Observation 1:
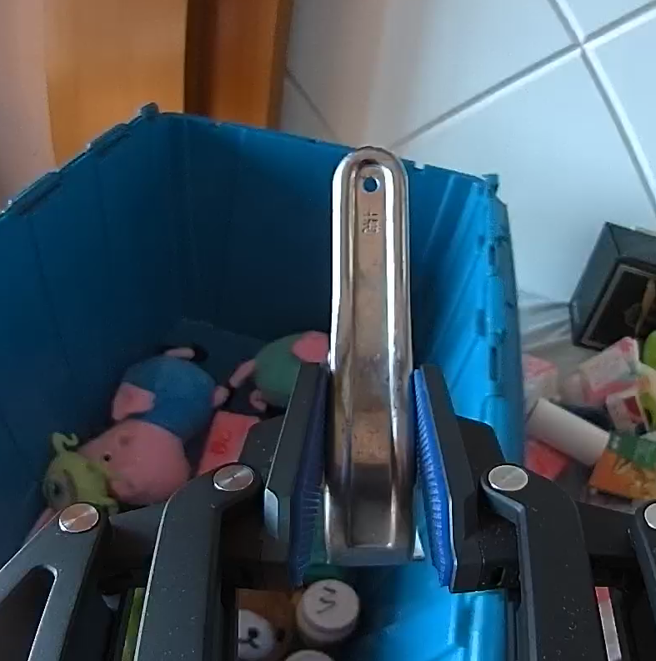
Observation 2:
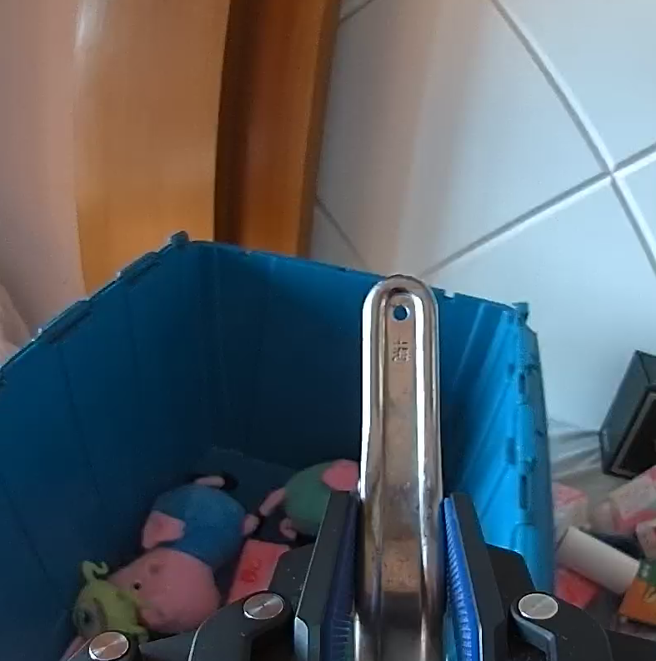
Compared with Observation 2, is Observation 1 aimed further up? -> no
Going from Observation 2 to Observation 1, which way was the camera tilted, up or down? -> down
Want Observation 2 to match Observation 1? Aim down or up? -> down
